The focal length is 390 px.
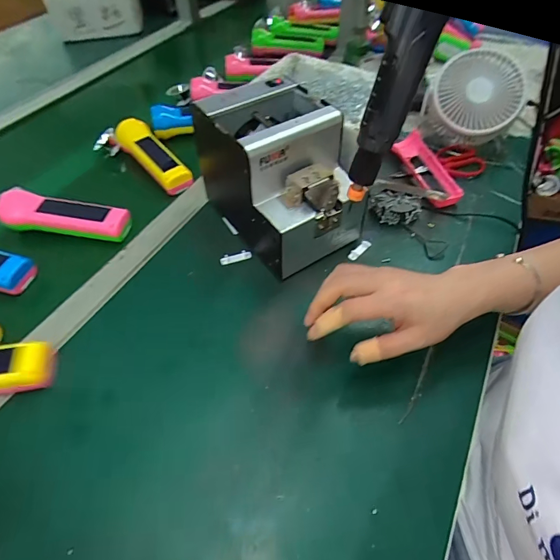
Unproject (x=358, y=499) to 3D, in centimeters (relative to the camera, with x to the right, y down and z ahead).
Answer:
(6.4, 17.8, 31.8)

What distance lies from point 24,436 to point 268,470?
0.22 metres

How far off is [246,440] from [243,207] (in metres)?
0.29

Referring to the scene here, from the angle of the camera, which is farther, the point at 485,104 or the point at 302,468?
the point at 485,104

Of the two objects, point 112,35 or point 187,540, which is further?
point 112,35

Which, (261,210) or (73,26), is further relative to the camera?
(73,26)

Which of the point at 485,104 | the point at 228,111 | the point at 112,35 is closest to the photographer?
the point at 228,111

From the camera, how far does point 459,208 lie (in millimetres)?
524

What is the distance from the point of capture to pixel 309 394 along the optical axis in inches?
14.76

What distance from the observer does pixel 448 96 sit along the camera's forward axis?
555 millimetres

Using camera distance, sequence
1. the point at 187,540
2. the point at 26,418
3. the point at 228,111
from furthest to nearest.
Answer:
the point at 228,111, the point at 26,418, the point at 187,540

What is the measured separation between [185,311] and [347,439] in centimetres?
21.4

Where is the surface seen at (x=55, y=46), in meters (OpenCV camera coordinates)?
(-0.469, -0.488, 0.819)

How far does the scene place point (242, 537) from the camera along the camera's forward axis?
11.98 inches

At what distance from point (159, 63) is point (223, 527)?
0.81 metres

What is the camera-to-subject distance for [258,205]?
0.42 m

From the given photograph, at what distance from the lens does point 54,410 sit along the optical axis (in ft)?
1.20

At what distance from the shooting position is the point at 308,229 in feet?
1.38

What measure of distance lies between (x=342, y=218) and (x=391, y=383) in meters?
0.18

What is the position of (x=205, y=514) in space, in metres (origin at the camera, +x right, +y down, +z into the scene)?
(-0.060, 0.189, 0.316)

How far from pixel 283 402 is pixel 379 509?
11.7 centimetres

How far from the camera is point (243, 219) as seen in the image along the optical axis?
511 millimetres

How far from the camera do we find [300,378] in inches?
15.12
